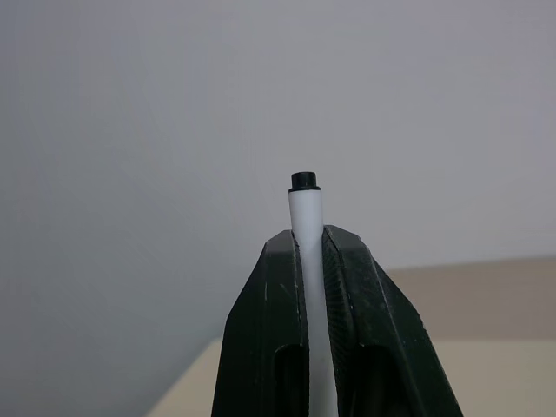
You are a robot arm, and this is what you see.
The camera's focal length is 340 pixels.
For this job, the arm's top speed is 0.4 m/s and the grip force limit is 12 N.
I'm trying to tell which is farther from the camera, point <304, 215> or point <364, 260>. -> point <304, 215>
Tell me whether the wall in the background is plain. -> Yes, the wall is plain.
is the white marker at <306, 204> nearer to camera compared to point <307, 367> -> no
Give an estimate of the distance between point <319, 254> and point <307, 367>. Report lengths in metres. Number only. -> 0.036
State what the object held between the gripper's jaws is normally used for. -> Writing or drawing
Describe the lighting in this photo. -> The lighting is rather dim and soft.
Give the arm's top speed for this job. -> 0.4 m/s
